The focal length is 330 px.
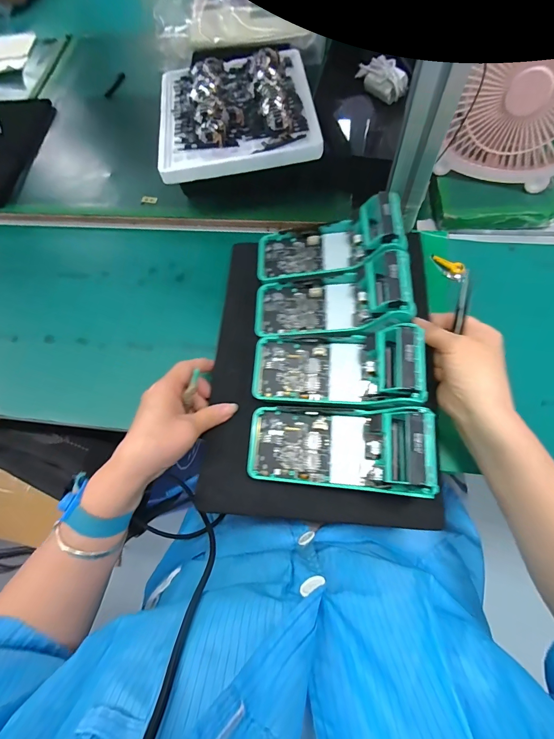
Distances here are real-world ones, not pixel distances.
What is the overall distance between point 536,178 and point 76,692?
0.673 meters

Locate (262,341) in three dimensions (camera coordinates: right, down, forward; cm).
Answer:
(-1.6, -3.2, 38.6)

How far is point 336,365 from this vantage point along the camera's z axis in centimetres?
36.5

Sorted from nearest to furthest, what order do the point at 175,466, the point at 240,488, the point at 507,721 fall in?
1. the point at 507,721
2. the point at 240,488
3. the point at 175,466

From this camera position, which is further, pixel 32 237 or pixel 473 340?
pixel 32 237

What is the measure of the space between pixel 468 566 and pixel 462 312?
1.115 ft

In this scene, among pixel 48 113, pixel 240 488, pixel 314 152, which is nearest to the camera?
pixel 240 488

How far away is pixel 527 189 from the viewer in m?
0.444

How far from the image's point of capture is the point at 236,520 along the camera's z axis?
446mm

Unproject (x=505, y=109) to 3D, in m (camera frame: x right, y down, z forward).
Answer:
(0.270, -0.307, 0.396)

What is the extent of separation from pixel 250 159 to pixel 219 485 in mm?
389

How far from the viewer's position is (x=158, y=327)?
1.450 feet

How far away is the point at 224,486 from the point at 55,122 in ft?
2.334

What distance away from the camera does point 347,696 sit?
18.5 cm

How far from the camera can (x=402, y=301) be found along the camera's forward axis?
328mm

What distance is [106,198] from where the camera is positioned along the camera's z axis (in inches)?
21.09

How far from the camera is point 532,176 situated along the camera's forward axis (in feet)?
1.423

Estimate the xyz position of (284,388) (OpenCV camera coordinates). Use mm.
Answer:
(9, 21, 370)

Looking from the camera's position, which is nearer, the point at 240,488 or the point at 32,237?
the point at 240,488

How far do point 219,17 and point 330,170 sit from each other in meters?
0.329

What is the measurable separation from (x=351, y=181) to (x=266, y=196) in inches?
5.09

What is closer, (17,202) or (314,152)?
(314,152)

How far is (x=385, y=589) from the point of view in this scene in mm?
250
